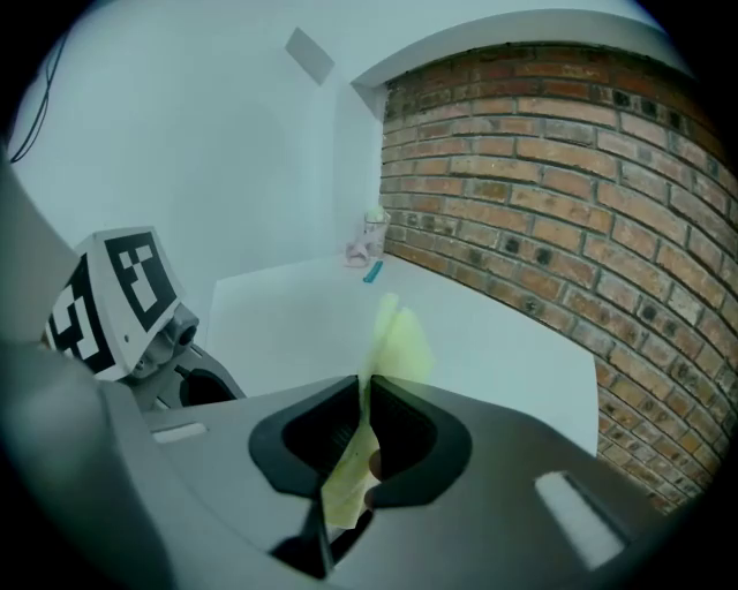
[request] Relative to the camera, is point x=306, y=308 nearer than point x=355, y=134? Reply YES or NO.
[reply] YES
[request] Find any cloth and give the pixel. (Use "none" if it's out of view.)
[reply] x=397, y=337
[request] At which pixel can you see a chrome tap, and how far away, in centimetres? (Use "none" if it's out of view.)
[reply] none
